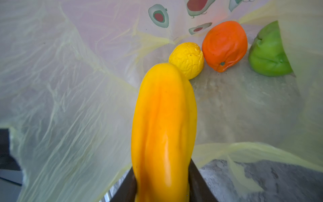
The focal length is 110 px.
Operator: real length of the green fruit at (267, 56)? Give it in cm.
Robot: Around 7.0 centimetres long.
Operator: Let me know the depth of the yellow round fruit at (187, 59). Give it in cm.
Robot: 20.3 centimetres or so.
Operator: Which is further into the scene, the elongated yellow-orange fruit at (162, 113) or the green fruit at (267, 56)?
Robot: The green fruit, it's more distant.
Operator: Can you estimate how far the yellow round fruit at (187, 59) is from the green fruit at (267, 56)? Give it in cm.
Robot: 11.5 centimetres or so.
